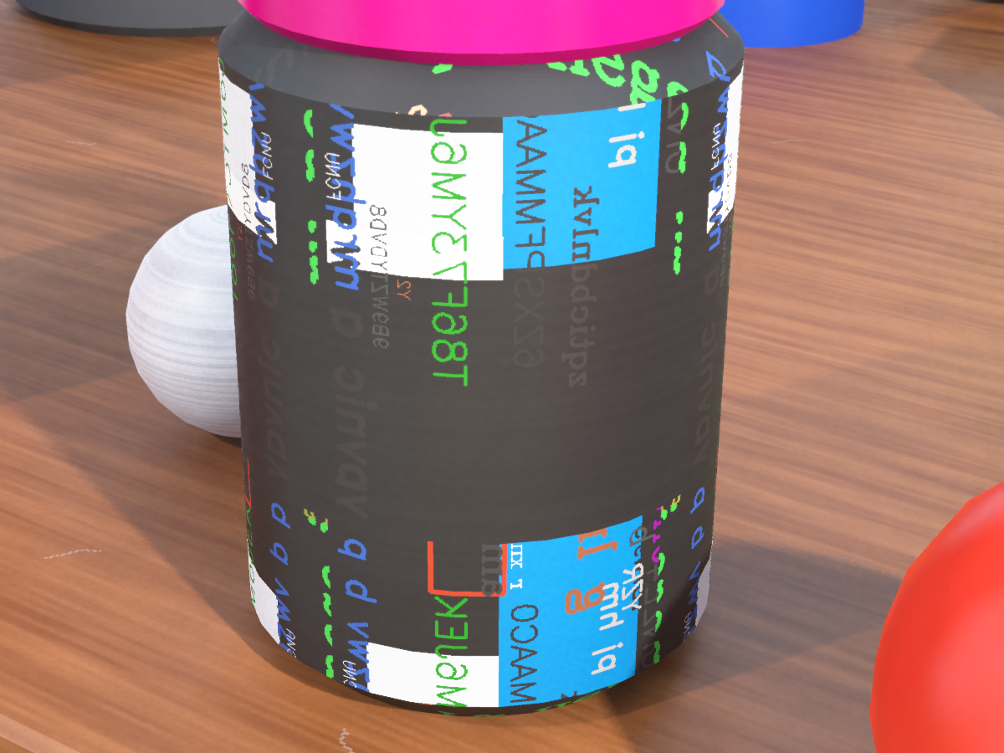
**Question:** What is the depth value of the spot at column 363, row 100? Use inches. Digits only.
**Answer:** 8.9

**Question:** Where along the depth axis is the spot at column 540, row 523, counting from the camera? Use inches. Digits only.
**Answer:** 9.8

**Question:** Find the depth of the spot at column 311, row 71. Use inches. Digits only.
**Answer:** 9.1

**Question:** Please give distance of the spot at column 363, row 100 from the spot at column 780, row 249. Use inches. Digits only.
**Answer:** 8.8

